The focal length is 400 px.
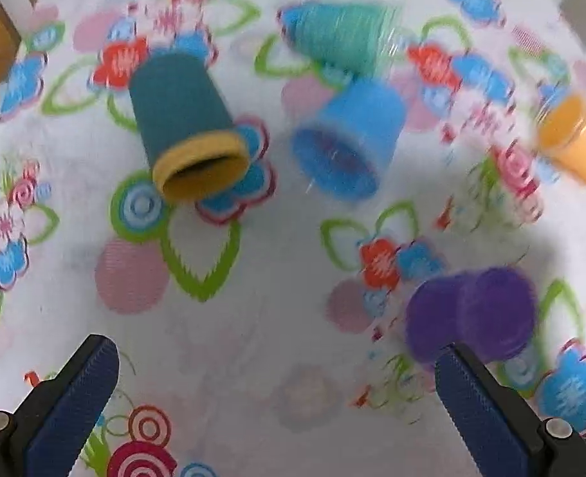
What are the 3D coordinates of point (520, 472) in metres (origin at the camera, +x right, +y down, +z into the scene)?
(0.048, 0.049, 0.062)

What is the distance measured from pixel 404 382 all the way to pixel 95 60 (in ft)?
1.283

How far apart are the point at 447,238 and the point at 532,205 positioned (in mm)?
100

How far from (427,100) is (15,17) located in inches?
26.78

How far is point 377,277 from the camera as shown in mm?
279

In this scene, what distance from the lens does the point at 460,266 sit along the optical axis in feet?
0.937

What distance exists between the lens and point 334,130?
22.9 centimetres

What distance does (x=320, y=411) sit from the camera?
0.248 meters

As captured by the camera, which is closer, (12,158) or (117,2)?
(12,158)

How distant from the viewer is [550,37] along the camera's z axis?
391 millimetres

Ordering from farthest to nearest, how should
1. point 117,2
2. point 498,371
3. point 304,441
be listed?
point 117,2 > point 498,371 > point 304,441

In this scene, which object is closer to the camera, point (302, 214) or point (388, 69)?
point (302, 214)

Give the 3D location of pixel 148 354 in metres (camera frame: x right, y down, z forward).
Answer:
(-0.098, 0.080, 0.250)

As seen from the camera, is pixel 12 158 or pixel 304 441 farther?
pixel 12 158

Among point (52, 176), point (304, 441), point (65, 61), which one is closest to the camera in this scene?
point (304, 441)

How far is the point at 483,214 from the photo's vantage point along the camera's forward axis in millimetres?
300

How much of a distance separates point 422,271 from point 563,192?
182 millimetres

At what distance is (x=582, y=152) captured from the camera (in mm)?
277

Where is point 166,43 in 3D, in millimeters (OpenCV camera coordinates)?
(-120, -187, 332)

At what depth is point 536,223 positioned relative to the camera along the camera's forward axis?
30.3cm

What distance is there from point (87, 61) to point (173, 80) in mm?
147

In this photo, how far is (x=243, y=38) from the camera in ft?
1.113

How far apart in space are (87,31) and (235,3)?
0.161 meters
